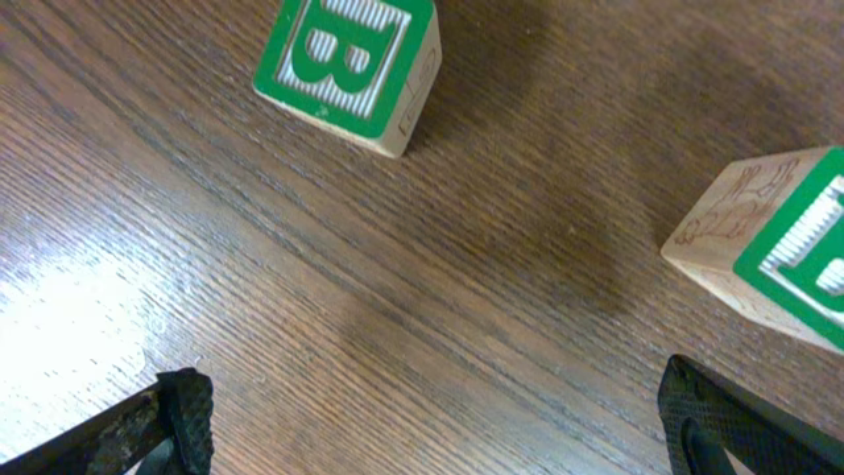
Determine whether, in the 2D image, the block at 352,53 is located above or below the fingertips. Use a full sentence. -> In the 2D image, the block at 352,53 is above the fingertips.
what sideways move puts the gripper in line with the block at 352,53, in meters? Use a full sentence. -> With respect to the gripper tips, the lateral displacement of the block at 352,53 is 0.013 m left.
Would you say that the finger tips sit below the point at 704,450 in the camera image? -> No.
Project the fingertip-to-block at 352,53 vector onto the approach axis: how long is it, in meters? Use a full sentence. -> The approach-axis offset between the TCP and the block at 352,53 is 0.023 m.
